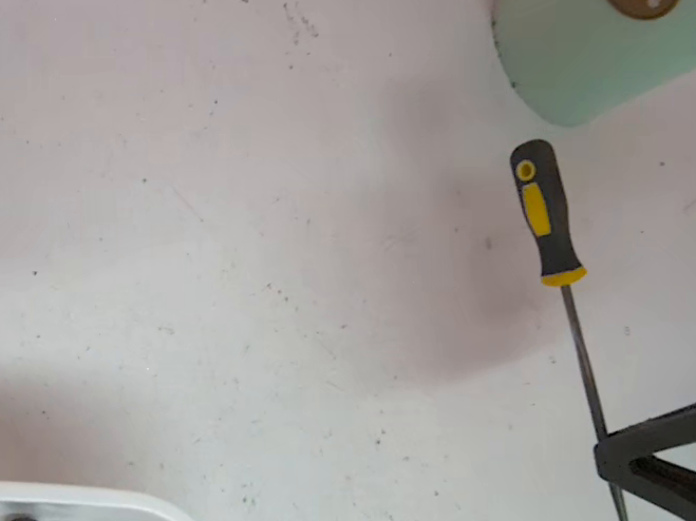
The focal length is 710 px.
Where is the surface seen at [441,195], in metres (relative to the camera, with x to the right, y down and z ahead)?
(0.047, -0.033, 0.454)

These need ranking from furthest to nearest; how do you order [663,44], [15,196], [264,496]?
1. [663,44]
2. [264,496]
3. [15,196]

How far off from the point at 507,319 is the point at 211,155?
0.206 metres

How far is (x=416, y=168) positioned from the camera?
0.446 metres

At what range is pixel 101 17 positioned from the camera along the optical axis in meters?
0.333

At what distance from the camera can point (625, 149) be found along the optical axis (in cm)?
58.5

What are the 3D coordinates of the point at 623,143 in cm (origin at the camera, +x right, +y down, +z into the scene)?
(17.6, -7.1, 58.6)

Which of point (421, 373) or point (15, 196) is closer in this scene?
point (15, 196)

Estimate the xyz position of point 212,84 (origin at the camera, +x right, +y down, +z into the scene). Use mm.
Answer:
(-70, -83, 366)

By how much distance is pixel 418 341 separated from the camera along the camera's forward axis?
414 mm

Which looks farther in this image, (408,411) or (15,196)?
(408,411)

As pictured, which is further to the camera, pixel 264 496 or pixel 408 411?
pixel 408 411

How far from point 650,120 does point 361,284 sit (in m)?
0.310

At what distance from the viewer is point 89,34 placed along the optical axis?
32.6 cm

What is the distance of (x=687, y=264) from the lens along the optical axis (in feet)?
1.966

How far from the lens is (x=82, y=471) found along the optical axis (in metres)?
0.271

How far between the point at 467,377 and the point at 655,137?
270 millimetres

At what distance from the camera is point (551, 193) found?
0.368 metres

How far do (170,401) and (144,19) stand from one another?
177mm

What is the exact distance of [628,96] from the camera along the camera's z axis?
1.701 ft

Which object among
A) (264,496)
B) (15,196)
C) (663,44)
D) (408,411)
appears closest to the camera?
(15,196)

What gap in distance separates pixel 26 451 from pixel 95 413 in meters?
0.034

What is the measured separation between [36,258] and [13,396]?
0.057 metres
